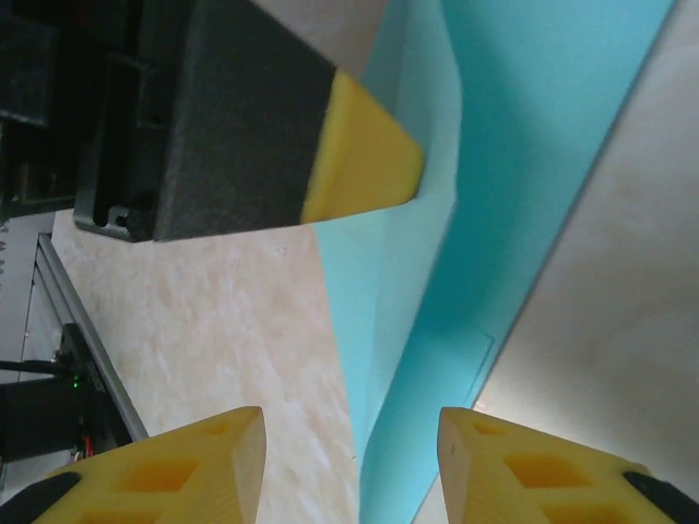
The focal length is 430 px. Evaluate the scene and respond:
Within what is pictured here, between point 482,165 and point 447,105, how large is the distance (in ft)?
0.069

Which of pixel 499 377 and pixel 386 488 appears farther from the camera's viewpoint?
pixel 386 488

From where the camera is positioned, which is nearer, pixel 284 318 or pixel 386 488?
pixel 386 488

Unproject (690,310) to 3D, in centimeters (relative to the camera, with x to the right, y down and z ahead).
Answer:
(7.6, 1.0, 9.5)

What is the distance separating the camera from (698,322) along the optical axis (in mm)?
94

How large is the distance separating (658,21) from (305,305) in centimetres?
14.7

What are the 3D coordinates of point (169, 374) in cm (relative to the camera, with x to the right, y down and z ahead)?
(-11.7, 7.1, 27.8)

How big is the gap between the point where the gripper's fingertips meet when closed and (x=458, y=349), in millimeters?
54

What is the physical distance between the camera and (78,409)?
1.159ft

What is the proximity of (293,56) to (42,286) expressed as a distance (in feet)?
1.991

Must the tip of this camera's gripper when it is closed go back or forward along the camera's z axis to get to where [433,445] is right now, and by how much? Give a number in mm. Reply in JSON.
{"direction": "forward", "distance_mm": 45}

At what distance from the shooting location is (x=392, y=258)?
0.498ft

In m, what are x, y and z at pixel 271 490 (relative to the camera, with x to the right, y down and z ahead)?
(-0.036, 0.104, 0.199)

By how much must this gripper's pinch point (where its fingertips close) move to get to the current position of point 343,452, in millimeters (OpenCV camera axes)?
(-3, 37, 74)

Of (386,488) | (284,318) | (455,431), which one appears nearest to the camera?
(455,431)

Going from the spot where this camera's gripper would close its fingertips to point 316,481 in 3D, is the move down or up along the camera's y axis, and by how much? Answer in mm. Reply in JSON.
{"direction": "down", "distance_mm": 54}

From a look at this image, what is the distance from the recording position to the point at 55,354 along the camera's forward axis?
17.22 inches

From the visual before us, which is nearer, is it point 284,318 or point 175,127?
point 175,127

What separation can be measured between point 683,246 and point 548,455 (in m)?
0.061

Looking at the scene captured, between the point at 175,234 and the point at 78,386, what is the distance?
1.141ft

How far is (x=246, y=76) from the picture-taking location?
0.291 feet

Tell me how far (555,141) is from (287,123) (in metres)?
0.073

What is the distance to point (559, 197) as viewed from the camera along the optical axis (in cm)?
11.5

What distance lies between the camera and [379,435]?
0.155 meters

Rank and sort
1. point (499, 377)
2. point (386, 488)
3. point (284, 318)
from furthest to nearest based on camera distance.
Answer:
point (284, 318) > point (386, 488) > point (499, 377)

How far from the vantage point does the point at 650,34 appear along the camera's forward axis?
0.102 metres

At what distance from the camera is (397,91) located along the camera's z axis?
0.156 metres
